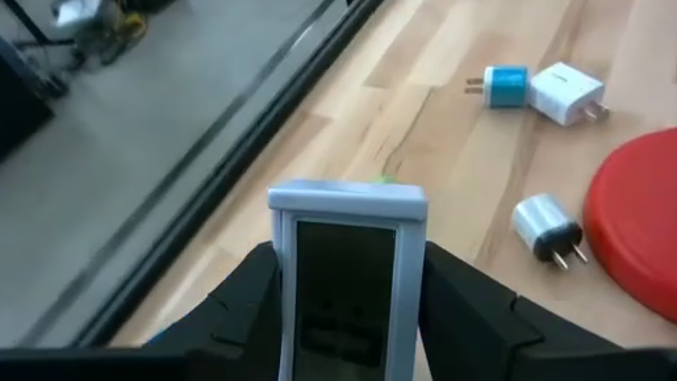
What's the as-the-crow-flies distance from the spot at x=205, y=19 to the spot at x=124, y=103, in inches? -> Around 30.1 in.
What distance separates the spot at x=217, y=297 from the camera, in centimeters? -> Around 7.3 cm.
